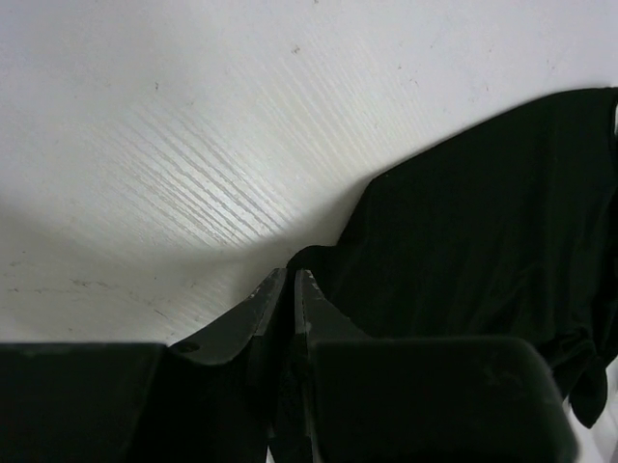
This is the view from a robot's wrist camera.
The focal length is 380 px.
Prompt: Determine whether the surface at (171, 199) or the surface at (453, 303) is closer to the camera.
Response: the surface at (171, 199)

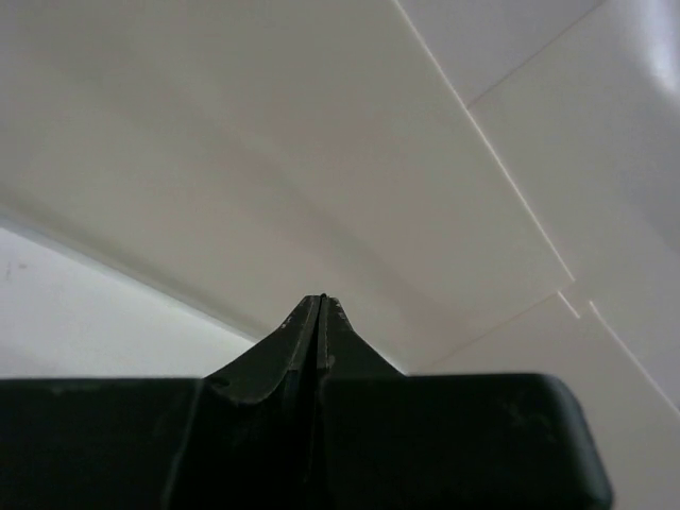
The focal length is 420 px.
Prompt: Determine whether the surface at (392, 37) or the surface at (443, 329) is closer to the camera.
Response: the surface at (392, 37)

